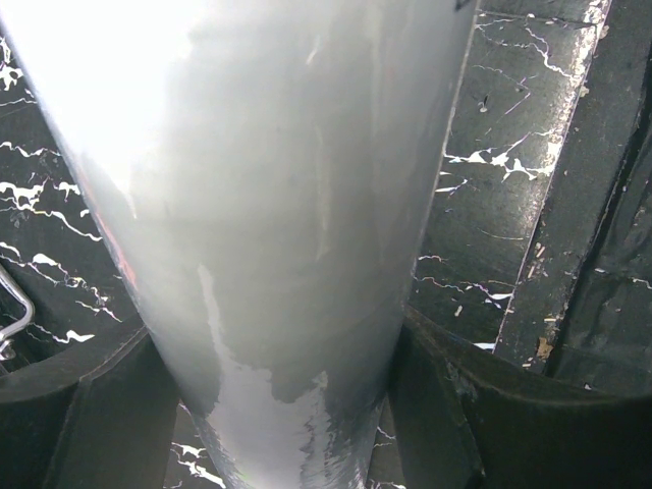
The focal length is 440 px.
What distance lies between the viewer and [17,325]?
1.156 feet

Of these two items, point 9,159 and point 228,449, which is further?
point 9,159

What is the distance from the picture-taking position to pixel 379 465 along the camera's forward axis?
0.312 meters

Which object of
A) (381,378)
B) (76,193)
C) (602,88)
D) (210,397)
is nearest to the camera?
(210,397)

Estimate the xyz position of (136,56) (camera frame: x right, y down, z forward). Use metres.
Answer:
(-0.020, -0.020, 0.045)

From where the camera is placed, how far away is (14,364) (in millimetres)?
350

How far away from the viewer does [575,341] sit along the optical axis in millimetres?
280

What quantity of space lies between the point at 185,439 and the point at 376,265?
1.126 ft

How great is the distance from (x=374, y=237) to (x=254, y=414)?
0.157ft

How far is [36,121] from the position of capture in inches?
13.89

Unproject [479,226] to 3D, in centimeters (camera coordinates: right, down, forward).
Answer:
(9.4, -1.1, 28.1)

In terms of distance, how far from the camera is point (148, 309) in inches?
3.14

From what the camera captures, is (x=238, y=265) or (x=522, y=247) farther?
(x=522, y=247)

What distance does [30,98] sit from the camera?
35.2 cm

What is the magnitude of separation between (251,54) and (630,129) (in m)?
0.284

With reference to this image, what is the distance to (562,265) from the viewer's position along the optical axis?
0.908 ft

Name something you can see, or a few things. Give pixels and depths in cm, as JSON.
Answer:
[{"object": "tube", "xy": [273, 204], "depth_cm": 5.6}]
